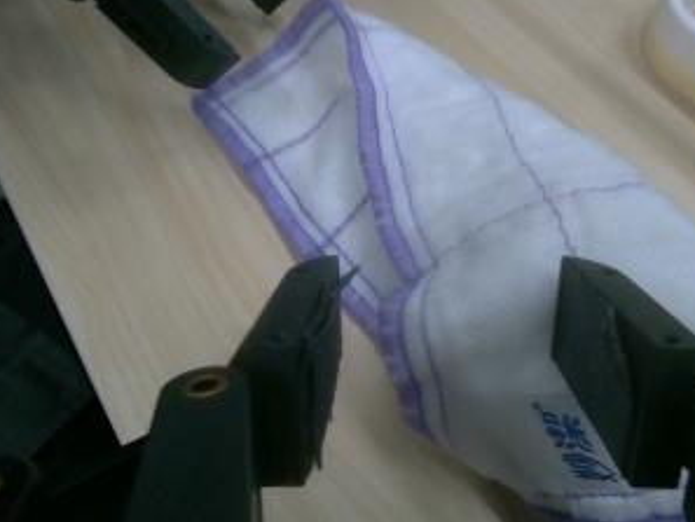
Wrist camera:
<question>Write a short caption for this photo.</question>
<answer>Robot gripper over a folded white cloth</answer>
<question>Of the spot at pixel (62, 261) and the spot at pixel (539, 354), which one is farther from the camera? Tell me briefly.</question>
<answer>The spot at pixel (62, 261) lies farther out.</answer>
<question>does the point near (492, 214) sit further than 6.9 cm away from the lens
Reply YES or NO.</question>
<answer>YES</answer>
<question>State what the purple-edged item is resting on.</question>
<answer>a light wooden surface</answer>
<question>Can you measure the spot at pixel (476, 354) to the point near (492, 214)? Tell me briefly.</question>
<answer>Straight line: 4 cm.</answer>
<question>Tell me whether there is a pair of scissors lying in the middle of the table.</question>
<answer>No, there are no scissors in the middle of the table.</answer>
<question>What's the camera's distance to the spot at pixel (375, 225)? Tell me briefly.</question>
<answer>Estimated at 15 cm.</answer>
